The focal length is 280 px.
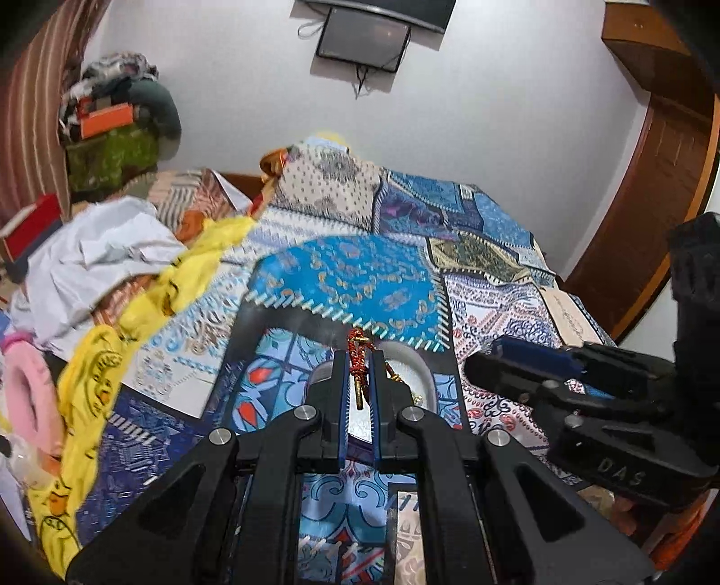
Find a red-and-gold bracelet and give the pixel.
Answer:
(357, 360)

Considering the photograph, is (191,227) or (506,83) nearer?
(191,227)

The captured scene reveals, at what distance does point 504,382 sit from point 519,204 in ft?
6.105

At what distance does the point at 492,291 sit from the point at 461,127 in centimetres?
130.0

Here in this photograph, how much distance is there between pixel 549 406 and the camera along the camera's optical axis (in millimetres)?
86

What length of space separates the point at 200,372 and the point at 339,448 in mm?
201

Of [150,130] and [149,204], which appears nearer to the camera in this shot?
[149,204]

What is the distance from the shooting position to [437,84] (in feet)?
3.581

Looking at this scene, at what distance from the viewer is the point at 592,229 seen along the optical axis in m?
1.619

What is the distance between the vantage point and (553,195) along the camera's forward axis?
1.500m

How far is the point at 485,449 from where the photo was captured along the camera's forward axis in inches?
2.42

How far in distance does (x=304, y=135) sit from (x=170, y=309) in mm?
1265

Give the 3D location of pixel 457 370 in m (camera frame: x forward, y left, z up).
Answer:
(0.264, -0.099, -0.082)

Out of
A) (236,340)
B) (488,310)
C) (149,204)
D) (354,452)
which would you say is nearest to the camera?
(354,452)

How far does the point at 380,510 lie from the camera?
0.462 feet

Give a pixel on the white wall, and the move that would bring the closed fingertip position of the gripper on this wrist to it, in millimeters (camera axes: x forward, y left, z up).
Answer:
(251, 90), offset (925, 556, 1050)

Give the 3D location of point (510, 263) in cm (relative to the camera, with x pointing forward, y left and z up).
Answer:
(53.6, -32.2, 5.7)

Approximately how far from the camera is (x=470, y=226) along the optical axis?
2.315 ft

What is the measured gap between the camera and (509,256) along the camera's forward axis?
57.0 cm
